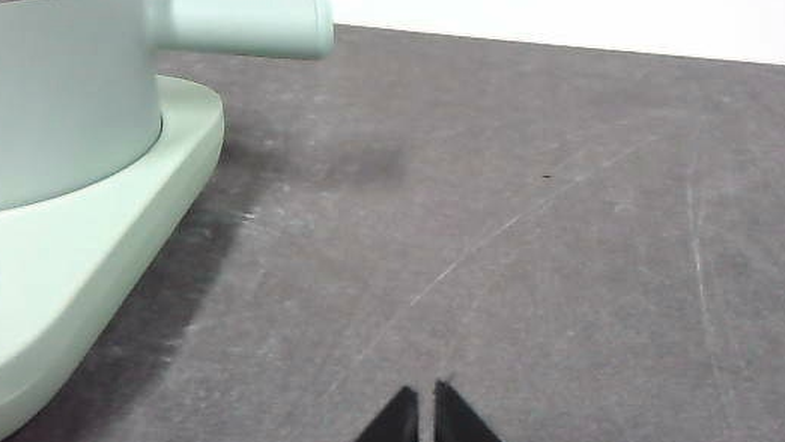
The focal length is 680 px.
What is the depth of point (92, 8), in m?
0.262
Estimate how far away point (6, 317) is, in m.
0.219
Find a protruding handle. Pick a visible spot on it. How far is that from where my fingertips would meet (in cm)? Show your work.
Where the fingertips would meet: at (428, 408), depth ≈ 12.3 cm
Protruding handle: at (287, 23), depth ≈ 31.3 cm
Ahead = object depth − fingertip depth = 31.3 − 12.3 = 19.0 cm
Right of the fingertips ≈ -6.3 cm
Down from the fingertips ≈ -13.2 cm
Total distance = √(ahead² + right² + down²) = √(19.0² + (-6.3)² + (-13.2)²) = 24.0 cm
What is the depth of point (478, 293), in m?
0.338
